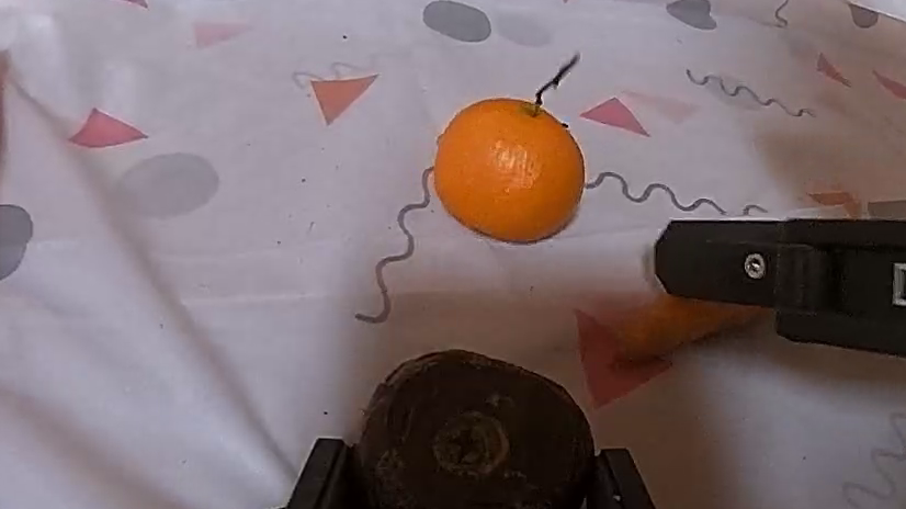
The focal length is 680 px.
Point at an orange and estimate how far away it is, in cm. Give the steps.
Position in the image: (507, 176)
Opposite edges: (435, 159), (583, 180)
Span in pixels = √((583 − 435)² + (180 − 159)²) = 149 px
Actual span ≈ 4.0 cm
Depth = focal length × actual span ÷ span in pixels = 680 × 4.0 ÷ 149 = 18.3 cm
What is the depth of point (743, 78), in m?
0.305
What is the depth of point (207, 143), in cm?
19.5
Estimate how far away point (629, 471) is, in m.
0.106
